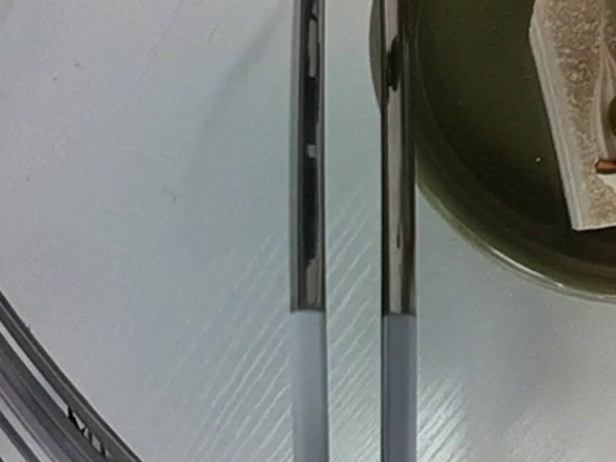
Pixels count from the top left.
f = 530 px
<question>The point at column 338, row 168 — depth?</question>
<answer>About 184 millimeters.</answer>
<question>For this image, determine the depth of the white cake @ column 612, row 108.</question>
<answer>About 113 millimeters.</answer>
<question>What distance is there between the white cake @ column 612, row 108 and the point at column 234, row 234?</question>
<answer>About 138 millimeters.</answer>
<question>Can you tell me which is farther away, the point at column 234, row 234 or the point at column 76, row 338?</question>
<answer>The point at column 76, row 338.</answer>
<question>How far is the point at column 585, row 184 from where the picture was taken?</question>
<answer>About 119 millimeters.</answer>
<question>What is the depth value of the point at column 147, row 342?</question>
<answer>About 217 millimeters.</answer>
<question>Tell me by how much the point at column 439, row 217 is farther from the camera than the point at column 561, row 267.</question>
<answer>About 25 millimeters.</answer>
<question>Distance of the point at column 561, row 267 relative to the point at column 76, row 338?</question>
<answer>About 211 millimeters.</answer>
